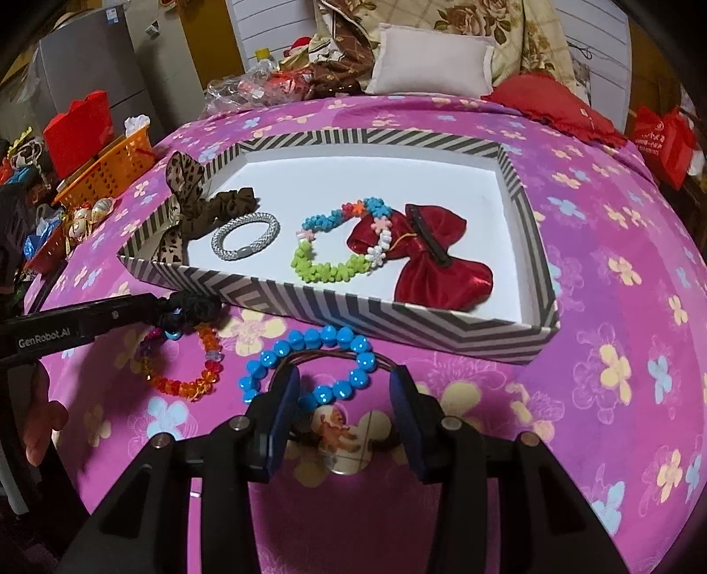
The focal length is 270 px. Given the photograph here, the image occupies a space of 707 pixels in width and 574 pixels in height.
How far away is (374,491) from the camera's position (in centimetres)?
9.6

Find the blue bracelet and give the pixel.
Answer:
(309, 366)

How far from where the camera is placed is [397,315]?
0.114m

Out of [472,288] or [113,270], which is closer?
[472,288]

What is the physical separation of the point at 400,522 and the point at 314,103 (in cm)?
76.8

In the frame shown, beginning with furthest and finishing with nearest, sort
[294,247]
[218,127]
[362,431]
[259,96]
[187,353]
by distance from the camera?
[259,96]
[218,127]
[294,247]
[187,353]
[362,431]

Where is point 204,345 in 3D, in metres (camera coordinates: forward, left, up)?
(0.155, 0.087, -0.028)

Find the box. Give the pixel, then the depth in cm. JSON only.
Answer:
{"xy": [353, 313], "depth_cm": 12.5}

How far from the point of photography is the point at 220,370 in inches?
5.65

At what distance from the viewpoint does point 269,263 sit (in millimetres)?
190

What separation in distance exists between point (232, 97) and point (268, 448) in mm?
1103

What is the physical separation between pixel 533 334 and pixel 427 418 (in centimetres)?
6.1

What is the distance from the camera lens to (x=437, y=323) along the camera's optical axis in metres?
0.109

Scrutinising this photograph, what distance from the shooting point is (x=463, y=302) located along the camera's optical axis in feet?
0.420

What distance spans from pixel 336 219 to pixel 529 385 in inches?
6.69

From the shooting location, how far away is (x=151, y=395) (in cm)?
13.9

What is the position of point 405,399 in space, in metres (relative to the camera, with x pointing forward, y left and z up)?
(0.091, -0.023, -0.035)

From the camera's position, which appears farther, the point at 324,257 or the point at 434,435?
the point at 324,257

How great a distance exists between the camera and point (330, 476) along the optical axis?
0.338ft
